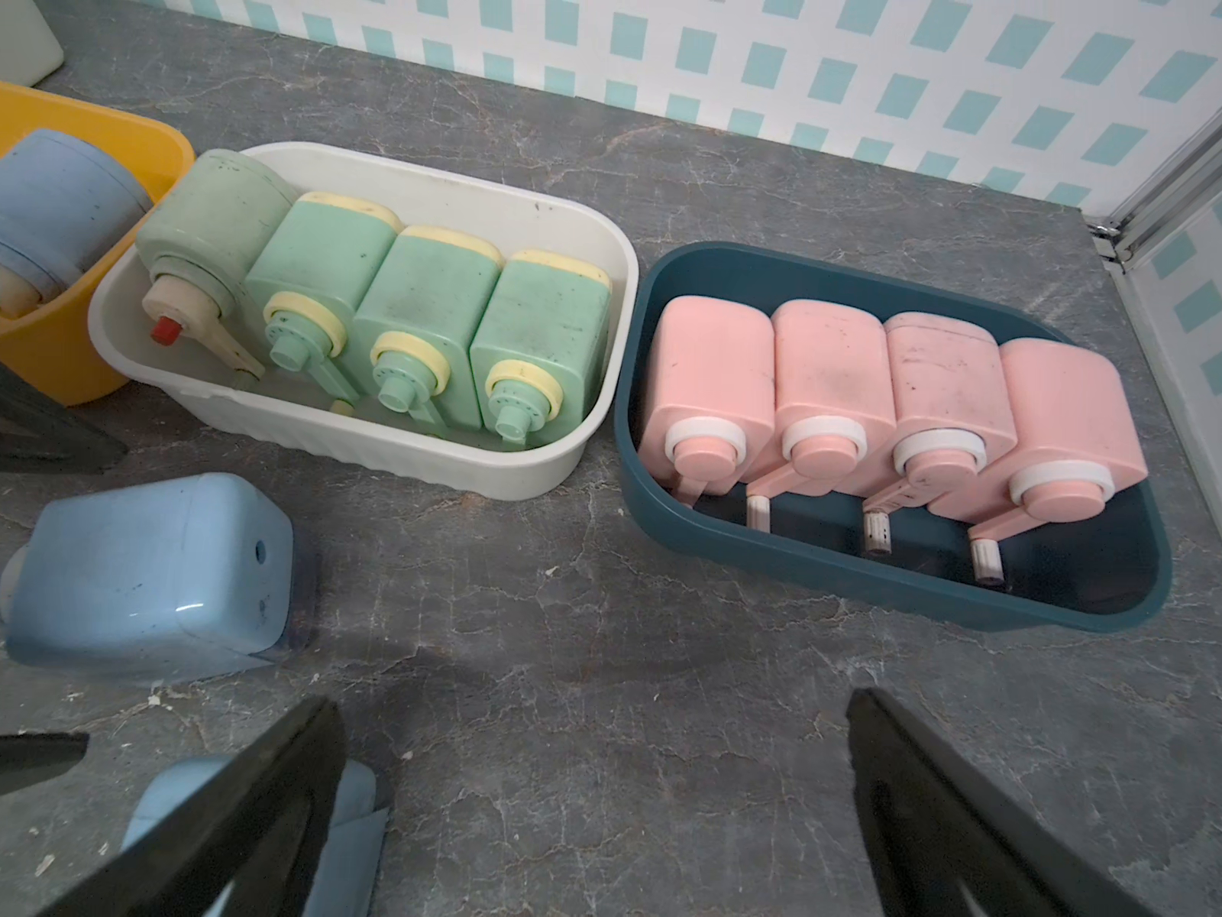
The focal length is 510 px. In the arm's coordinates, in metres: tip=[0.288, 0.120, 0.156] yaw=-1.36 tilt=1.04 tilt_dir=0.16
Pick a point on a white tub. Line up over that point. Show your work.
White tub: at (516, 218)
Where the gripper would land: (563, 772)
Gap right in the picture ≈ -0.040 m
Gap up in the picture ≈ 0.263 m
Picture right, in the arm's axes = (cos(yaw), sin(yaw)) = (cos(-1.36), sin(-1.36)) = (0.209, -0.978)
Picture up, in the arm's axes = (-sin(yaw), cos(yaw)) = (0.978, 0.209)
Move = gap right · picture right + gap up · picture up = -0.040 · (0.209, -0.978) + 0.263 · (0.978, 0.209) = (0.249, 0.094) m
Target = tip + move = (0.288, 0.120) + (0.249, 0.094) = (0.537, 0.214) m
Length of the move = √(0.249² + 0.094²) = 0.266 m
Already lined up (within 0.02 m)? 0.266 ≥ 0.02, so no
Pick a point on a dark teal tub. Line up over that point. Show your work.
Dark teal tub: at (1086, 571)
Where the gripper would land: (563, 772)
Gap right in the picture ≈ 0.243 m
Gap up in the picture ≈ 0.077 m
Picture right, in the arm's axes = (cos(yaw), sin(yaw)) = (cos(-1.36), sin(-1.36)) = (0.209, -0.978)
Picture up, in the arm's axes = (-sin(yaw), cos(yaw)) = (0.978, 0.209)
Move = gap right · picture right + gap up · picture up = 0.243 · (0.209, -0.978) + 0.077 · (0.978, 0.209) = (0.126, -0.222) m
Target = tip + move = (0.288, 0.120) + (0.126, -0.222) = (0.414, -0.102) m
Length of the move = √(0.126² + (-0.222)²) = 0.255 m
Already lined up (within 0.02 m)? 0.255 ≥ 0.02, so no
